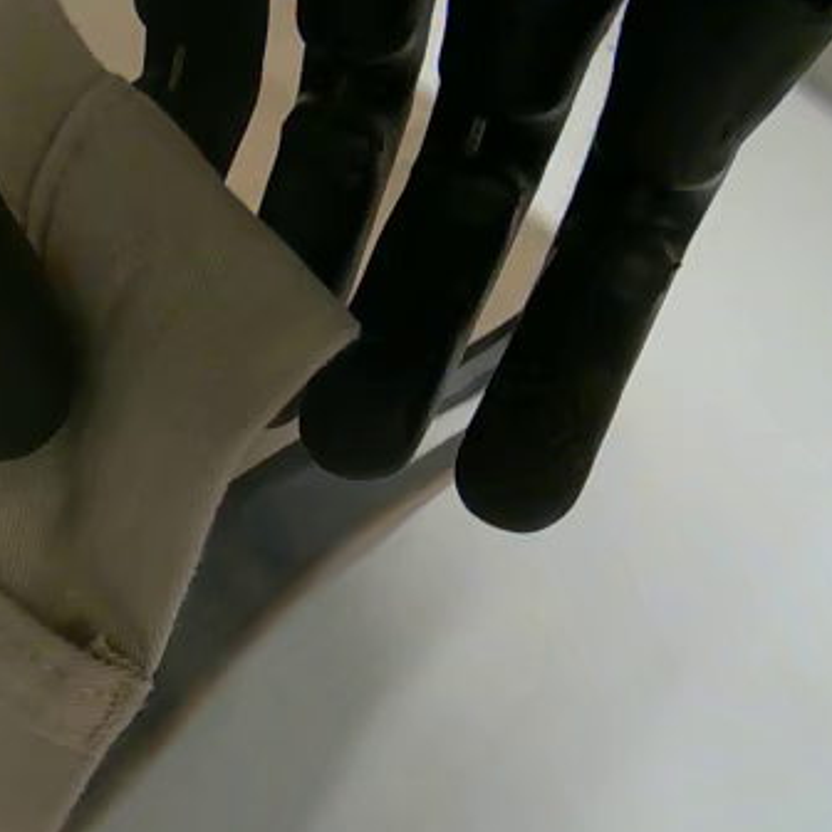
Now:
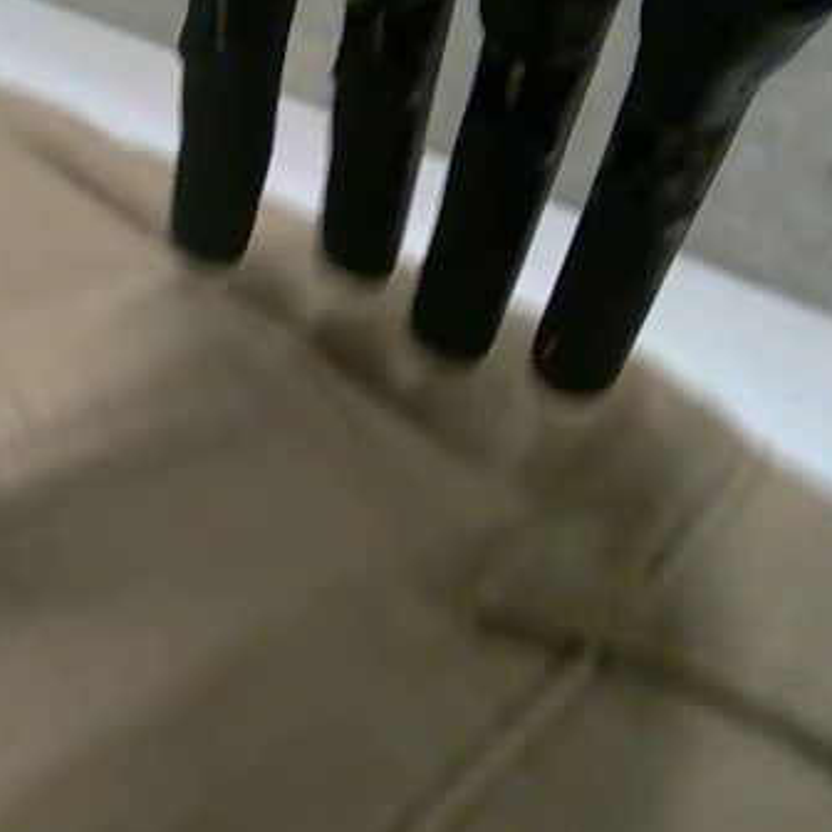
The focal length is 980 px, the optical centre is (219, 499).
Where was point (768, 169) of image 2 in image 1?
out of view
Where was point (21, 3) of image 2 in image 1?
out of view
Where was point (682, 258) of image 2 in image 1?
[821, 111]
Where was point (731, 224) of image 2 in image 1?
out of view
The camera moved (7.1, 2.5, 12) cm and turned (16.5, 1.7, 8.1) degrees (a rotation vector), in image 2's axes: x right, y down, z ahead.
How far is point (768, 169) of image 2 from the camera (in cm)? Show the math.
Same point in image 1: out of view, so can't triangulate
Depth ≈ 49.0 cm
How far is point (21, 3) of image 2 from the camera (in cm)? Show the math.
Same point in image 1: out of view, so can't triangulate
Depth ≈ 70.7 cm
